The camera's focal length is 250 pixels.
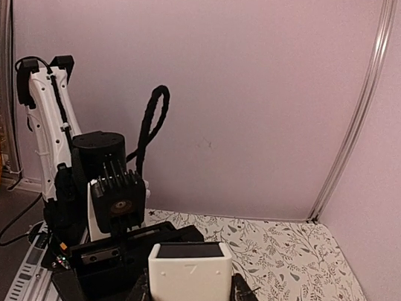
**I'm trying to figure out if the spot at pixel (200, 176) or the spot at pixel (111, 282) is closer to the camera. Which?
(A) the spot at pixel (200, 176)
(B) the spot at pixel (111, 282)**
(B) the spot at pixel (111, 282)

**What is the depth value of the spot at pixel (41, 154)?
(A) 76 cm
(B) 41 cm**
(B) 41 cm

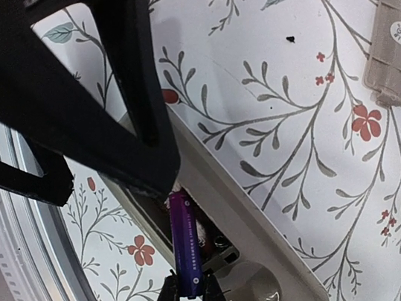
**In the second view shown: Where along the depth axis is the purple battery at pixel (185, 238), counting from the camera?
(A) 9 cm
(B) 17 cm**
(A) 9 cm

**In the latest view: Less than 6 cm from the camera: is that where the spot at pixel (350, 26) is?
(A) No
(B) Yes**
(A) No

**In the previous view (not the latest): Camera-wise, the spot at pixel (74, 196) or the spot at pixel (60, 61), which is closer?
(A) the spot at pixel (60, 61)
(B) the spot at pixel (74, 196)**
(B) the spot at pixel (74, 196)

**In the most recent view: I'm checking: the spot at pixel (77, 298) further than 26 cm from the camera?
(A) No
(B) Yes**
(A) No

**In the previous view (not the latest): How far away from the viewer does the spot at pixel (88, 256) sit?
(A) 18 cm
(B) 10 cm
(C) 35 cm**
(A) 18 cm

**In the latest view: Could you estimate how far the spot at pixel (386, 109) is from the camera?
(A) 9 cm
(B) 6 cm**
(A) 9 cm

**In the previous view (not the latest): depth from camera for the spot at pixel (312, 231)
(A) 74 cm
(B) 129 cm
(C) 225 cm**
(A) 74 cm

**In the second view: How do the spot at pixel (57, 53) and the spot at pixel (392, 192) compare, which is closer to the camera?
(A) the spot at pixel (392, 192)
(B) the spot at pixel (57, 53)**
(A) the spot at pixel (392, 192)

